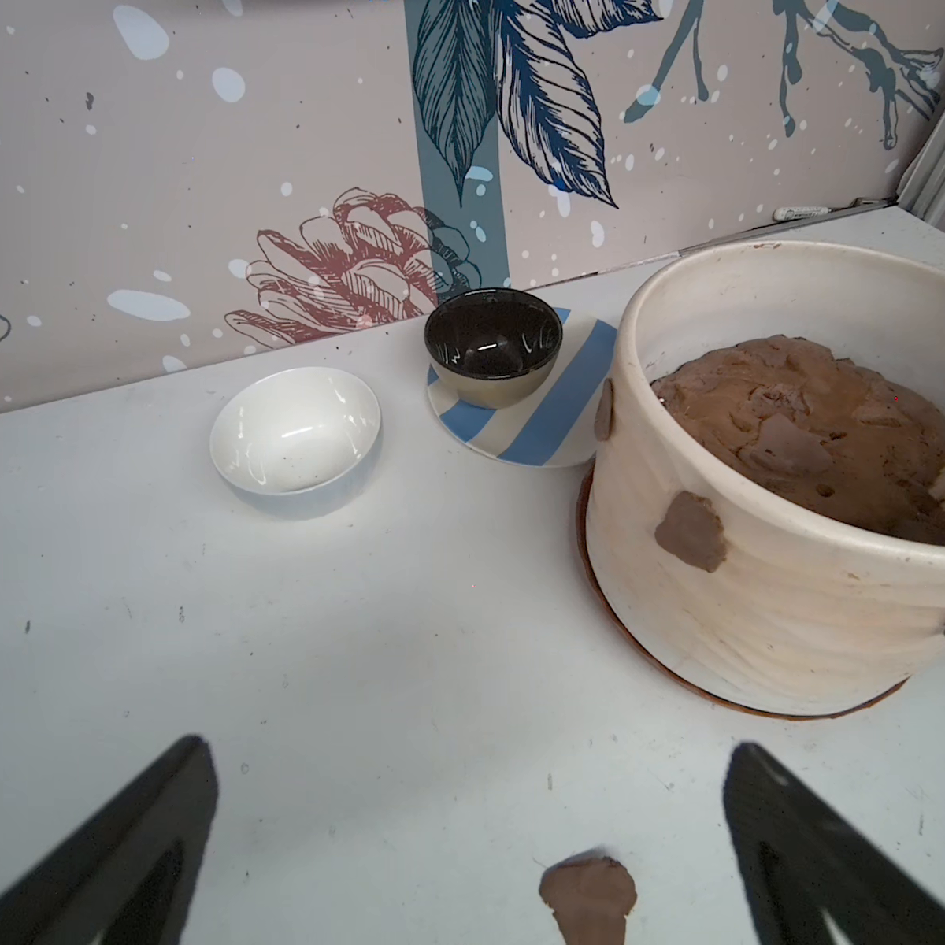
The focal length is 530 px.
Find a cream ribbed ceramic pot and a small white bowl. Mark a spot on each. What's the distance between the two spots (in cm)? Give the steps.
Cream ribbed ceramic pot: at (825, 605), depth ≈ 19.8 cm
Small white bowl: at (295, 431), depth ≈ 41.8 cm
Offset across the image ≈ 28.1 cm
Depth offset = 41.8 − 19.8 = 22.0 cm
Distance = √(offset across the image² + depth offset²) = √(28.1² + 22.0²) = 35.7 cm
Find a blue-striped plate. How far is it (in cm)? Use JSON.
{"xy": [537, 431], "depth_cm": 44.3}
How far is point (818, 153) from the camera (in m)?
0.667
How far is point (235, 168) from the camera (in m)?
0.464
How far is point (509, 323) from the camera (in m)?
0.468
